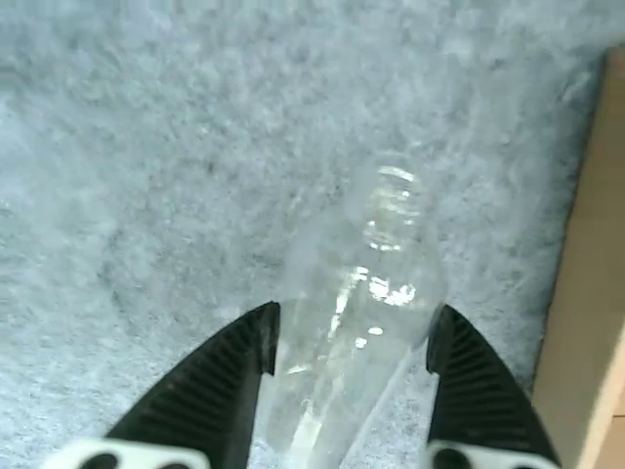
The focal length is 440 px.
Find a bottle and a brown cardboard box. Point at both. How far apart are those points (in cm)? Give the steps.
Bottle: pixel (365, 278), depth ~ 14.3 cm
Brown cardboard box: pixel (580, 378), depth ~ 13.3 cm
Offset in the image plane ~ 7.0 cm
Depth offset = 14.3 - 13.3 = 1.0 cm
Distance = sqrt(offset in the image plane**2 + depth offset**2) = sqrt(7.0**2 + 1.0**2) = 7.1 cm
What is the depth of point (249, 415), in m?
0.10
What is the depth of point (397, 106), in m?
0.12
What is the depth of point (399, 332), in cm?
15.4
